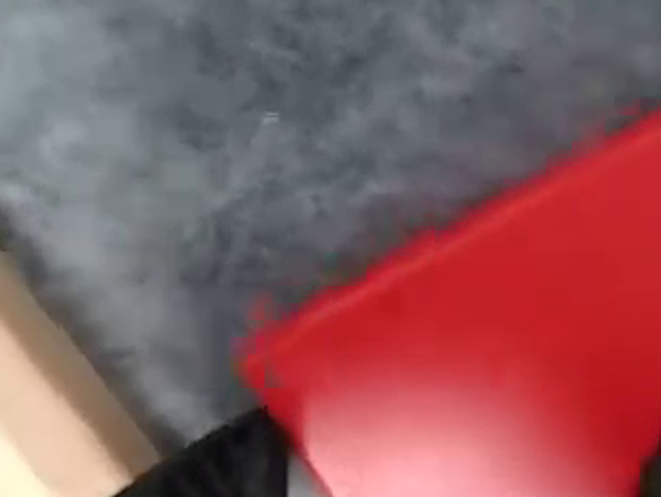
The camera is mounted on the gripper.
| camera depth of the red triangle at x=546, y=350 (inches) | 4 |
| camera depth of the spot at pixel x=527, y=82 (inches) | 4 |
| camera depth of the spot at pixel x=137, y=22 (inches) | 4 |
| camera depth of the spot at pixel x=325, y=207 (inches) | 4 |
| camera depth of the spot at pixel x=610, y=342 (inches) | 4 |
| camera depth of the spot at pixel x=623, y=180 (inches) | 4 |
